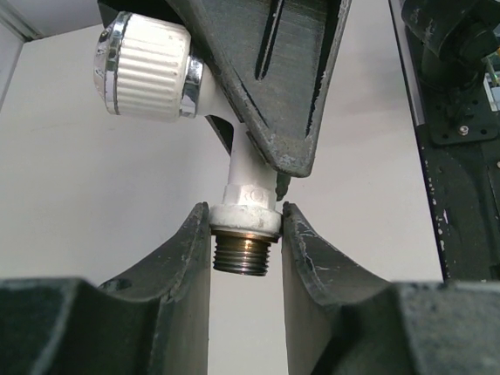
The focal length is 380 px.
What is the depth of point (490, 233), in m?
0.38
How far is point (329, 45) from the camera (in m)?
0.13
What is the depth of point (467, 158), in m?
0.42
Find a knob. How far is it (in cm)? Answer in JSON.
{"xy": [147, 64], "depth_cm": 12.5}
